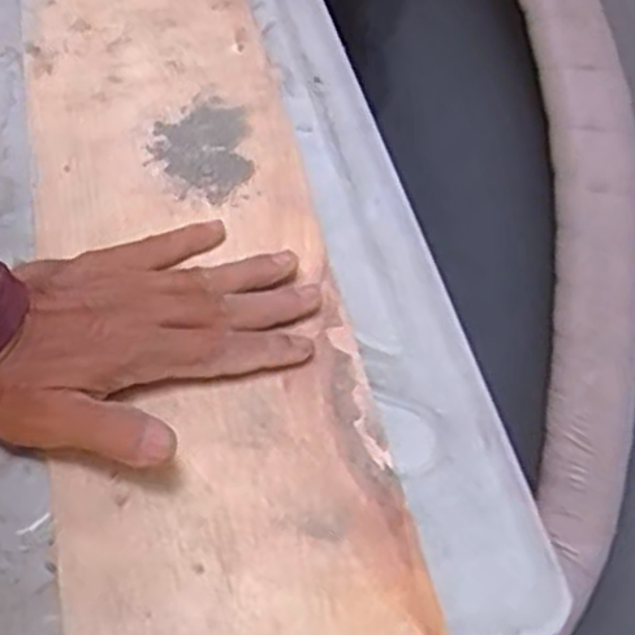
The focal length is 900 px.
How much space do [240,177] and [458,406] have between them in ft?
0.55

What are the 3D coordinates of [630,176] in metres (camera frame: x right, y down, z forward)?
(0.197, -0.092, 0.607)

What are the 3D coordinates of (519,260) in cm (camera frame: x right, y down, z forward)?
(14.4, -4.2, 68.2)

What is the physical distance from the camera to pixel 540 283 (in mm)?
649

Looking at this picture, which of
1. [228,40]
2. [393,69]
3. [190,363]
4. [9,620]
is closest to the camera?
[9,620]

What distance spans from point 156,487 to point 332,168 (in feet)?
0.71

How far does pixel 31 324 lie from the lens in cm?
40.1

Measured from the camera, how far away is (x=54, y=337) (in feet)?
1.30

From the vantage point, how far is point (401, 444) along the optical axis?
439mm

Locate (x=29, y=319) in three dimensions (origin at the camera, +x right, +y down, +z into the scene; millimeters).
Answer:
(-132, 1, 403)

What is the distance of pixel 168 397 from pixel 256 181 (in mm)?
140

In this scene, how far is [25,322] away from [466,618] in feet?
0.75

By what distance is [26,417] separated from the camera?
0.38m

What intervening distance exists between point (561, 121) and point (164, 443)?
0.37 meters

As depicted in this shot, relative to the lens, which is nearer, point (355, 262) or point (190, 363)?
point (190, 363)

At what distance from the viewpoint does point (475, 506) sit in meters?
0.43

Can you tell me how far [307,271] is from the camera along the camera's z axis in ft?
1.53

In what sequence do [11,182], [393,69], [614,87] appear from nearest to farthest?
[11,182] → [614,87] → [393,69]

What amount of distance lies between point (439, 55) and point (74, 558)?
24.35 inches

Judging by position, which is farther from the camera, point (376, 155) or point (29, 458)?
point (376, 155)

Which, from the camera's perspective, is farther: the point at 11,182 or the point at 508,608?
the point at 11,182

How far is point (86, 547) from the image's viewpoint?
387mm

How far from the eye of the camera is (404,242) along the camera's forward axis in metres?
0.50
